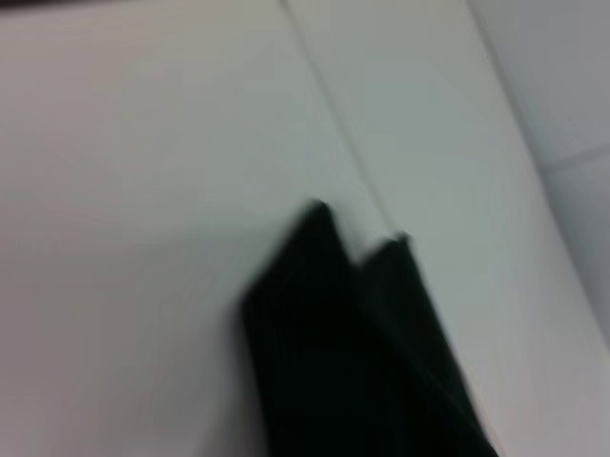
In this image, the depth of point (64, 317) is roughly 6.5 in.
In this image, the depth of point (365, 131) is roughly 15.2 in.
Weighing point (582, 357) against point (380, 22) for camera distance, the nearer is point (380, 22).
